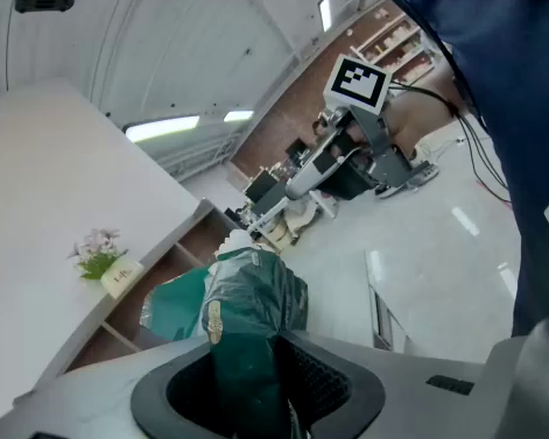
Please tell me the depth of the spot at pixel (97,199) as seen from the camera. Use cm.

Approximately 48.0cm

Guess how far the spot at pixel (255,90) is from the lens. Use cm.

Approximately 382.6cm

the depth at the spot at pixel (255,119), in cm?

Approximately 470.1cm

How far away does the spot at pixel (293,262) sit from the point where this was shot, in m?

Approximately 2.805m

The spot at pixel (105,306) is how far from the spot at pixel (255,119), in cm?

Approximately 534.3cm

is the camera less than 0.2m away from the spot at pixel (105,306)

No

